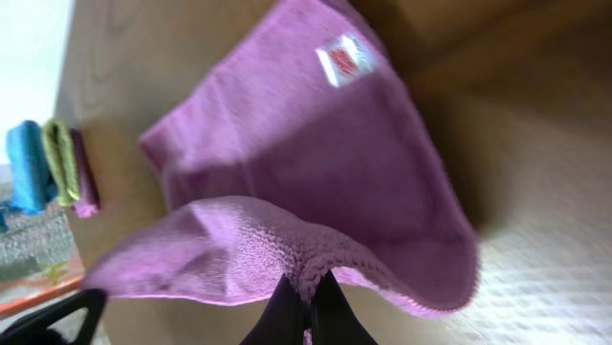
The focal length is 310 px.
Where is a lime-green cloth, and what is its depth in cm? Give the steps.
Pixel: (58, 145)
Edges: (53, 119), (70, 205)
Apparent span = sqrt((70 - 53)**2 + (205 - 119)**2) = 88 px
Actual span ~ 14.9 cm
Depth = focal length * actual span / apparent span = 310 * 14.9 / 88 = 52.5 cm
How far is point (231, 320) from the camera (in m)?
0.314
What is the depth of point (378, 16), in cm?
14.5
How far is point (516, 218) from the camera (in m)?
0.124
